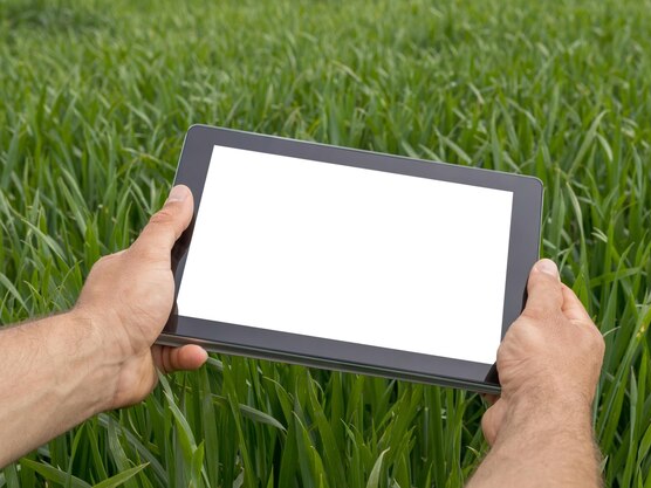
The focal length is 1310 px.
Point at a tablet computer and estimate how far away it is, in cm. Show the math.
Location: (351, 259)
Edges: (183, 238), (523, 280)
Span in pixels = sqrt((523 - 183)**2 + (280 - 238)**2) = 343 px
True span ~ 24.0 cm
Distance from the camera = focal length * true span / span in pixels = 1310 * 24.0 / 343 = 91.7 cm
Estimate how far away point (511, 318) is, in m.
0.894
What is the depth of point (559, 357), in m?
0.852
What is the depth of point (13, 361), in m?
0.836
